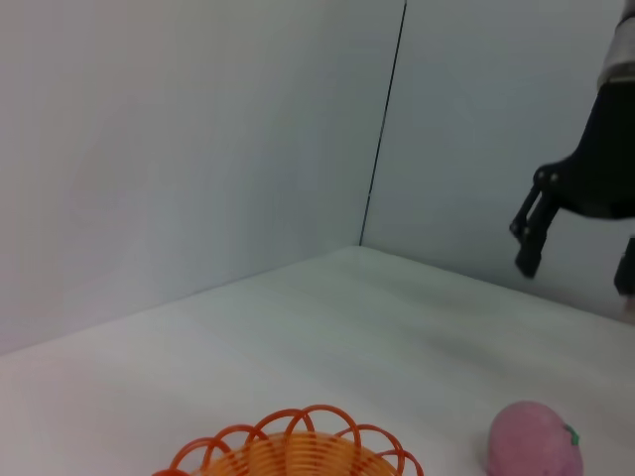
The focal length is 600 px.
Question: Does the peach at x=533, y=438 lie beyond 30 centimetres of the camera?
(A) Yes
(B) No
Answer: A

